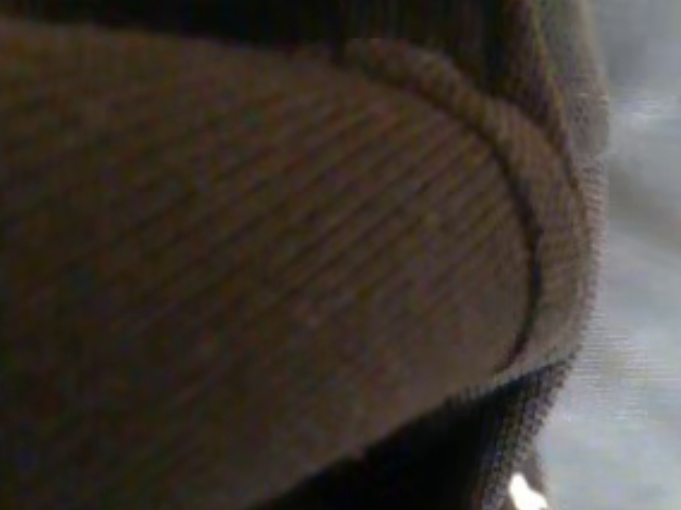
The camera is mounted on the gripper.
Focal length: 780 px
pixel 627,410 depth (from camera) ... 204 millimetres
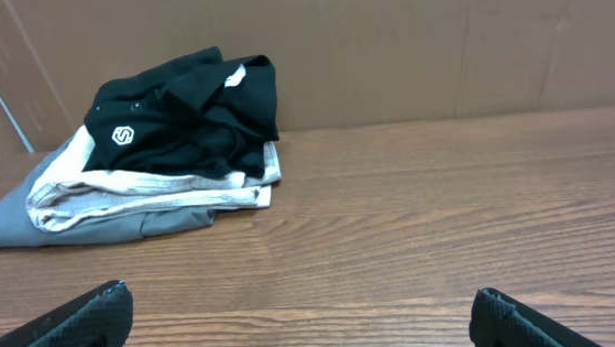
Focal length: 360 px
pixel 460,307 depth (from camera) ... 287 millimetres
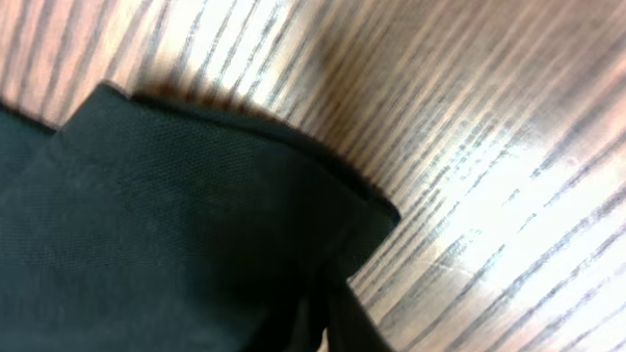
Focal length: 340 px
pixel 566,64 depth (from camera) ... 75 millimetres
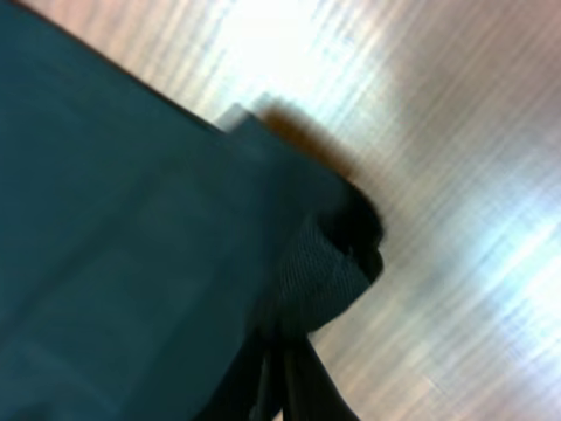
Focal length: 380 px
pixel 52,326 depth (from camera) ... 187 millimetres
